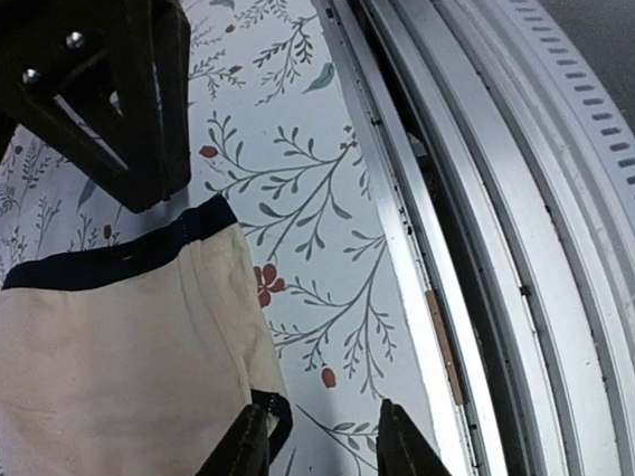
(1) Find the distance between the spot at pixel (81,282) and the camera. Report lengths in cm.
Solution: Close to 17.2 centimetres.
(2) Would you say the spot at pixel (248,365) lies more than 6.8 centimetres from where the camera is?
Solution: yes
(3) Which of the spot at pixel (604,269) and the spot at pixel (110,169) is the camera farther from?
Solution: The spot at pixel (604,269) is more distant.
